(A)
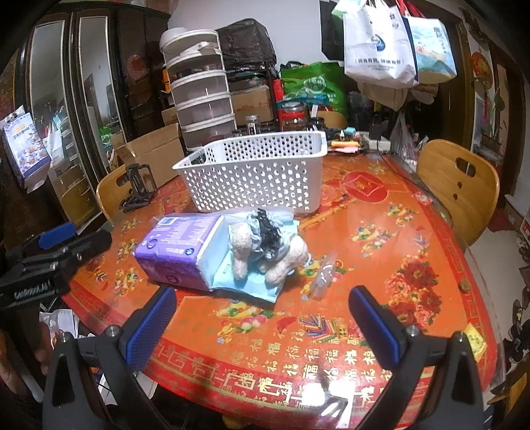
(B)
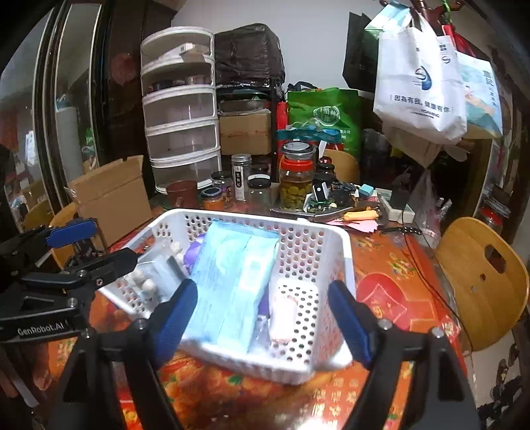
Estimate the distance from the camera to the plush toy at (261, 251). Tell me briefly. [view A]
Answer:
Close to 0.232 meters.
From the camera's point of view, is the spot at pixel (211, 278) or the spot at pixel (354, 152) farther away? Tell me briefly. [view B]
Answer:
That would be the spot at pixel (354, 152).
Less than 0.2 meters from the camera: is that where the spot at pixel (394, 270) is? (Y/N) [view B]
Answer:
N
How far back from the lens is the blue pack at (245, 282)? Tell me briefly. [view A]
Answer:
About 0.246 meters.
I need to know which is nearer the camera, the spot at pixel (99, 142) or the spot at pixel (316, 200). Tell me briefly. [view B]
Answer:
It's the spot at pixel (316, 200).
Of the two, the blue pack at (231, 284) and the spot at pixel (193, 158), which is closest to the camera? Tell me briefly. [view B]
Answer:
The blue pack at (231, 284) is closer.
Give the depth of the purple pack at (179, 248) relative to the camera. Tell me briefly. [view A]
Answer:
I'd estimate 0.243 meters.
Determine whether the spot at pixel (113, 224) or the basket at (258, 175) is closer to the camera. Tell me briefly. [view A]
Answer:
The closer one is the basket at (258, 175).
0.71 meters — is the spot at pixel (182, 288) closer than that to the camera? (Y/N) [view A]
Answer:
Y
